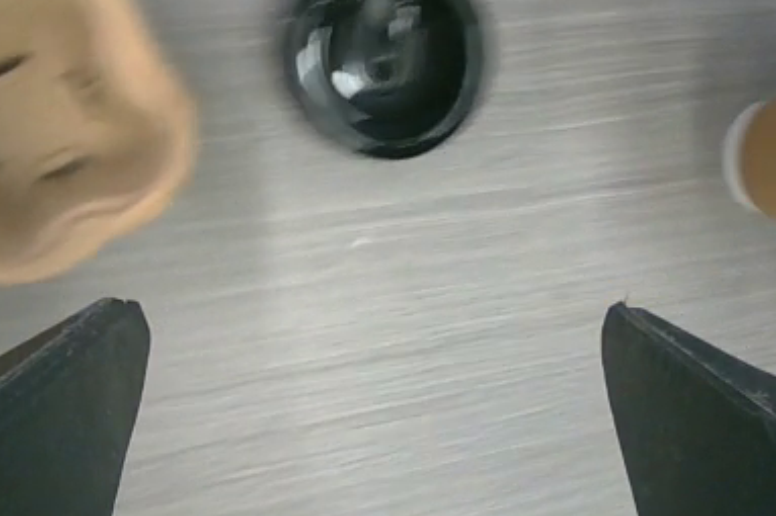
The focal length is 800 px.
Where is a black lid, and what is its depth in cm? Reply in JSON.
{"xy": [381, 41], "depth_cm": 34.7}
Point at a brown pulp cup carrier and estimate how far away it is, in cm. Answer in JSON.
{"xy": [9, 108], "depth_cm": 30.6}
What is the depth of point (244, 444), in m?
0.355
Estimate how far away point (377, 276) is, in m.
0.365
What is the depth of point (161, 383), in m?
0.342
